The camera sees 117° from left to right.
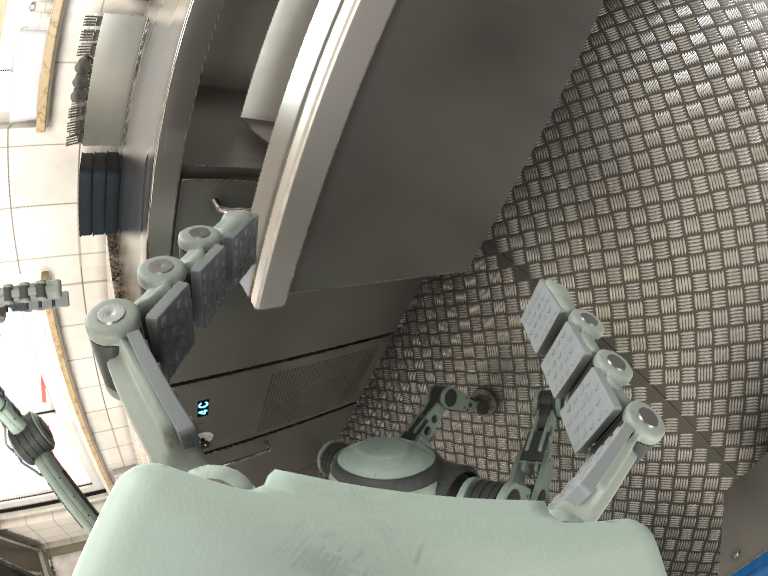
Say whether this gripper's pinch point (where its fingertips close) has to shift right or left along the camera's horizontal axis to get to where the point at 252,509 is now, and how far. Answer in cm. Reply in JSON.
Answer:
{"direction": "left", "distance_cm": 2.1}

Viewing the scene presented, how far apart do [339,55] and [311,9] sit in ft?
1.97

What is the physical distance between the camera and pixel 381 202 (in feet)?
1.09

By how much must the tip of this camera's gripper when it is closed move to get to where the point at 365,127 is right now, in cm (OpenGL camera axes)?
(-2.0, 11.4, -11.8)

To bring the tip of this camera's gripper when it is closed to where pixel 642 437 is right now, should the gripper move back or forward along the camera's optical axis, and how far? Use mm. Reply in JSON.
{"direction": "back", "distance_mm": 70}

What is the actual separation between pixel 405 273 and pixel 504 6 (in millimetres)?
304

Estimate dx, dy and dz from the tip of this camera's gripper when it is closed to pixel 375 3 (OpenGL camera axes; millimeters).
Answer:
(-11, 168, -36)

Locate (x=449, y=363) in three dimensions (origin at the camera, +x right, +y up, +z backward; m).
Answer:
(0.209, -0.241, -1.170)

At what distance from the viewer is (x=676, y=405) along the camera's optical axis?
0.67 m

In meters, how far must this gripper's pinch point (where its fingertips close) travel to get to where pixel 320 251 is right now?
0.19

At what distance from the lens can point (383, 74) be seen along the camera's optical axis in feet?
0.80

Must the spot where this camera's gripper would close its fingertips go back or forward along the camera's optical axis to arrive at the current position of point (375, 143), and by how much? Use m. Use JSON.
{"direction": "forward", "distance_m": 0.134}

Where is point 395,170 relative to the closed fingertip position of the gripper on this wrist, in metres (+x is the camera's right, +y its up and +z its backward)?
(0.004, 0.095, -0.168)

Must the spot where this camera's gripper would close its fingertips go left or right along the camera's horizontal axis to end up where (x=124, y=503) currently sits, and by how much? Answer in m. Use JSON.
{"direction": "left", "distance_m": 0.036}

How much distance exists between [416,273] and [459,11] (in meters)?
0.29

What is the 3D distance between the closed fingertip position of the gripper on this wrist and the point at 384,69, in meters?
0.18

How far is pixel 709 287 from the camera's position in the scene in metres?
0.61

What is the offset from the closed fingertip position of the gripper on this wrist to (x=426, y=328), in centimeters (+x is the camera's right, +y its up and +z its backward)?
(13.4, -14.1, -107.5)

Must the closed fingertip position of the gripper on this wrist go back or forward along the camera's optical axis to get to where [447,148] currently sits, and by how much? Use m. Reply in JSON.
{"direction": "forward", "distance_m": 0.189}

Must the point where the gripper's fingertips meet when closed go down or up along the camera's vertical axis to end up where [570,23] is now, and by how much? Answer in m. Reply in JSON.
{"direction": "up", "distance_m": 0.291}
